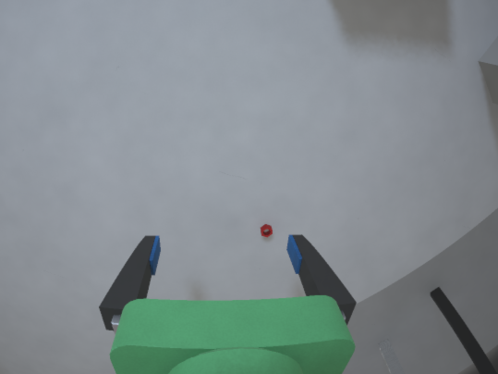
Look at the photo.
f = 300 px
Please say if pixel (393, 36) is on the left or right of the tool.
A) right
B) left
A) right
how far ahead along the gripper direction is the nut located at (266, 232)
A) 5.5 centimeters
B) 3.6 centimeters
A) 5.5 centimeters
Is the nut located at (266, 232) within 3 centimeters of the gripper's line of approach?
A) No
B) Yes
A) No
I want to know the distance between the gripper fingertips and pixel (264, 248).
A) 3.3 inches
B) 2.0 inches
A) 3.3 inches
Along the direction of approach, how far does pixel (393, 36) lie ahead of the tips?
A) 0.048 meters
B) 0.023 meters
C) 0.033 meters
A) 0.048 meters
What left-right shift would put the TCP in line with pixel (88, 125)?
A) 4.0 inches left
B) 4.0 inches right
A) 4.0 inches left
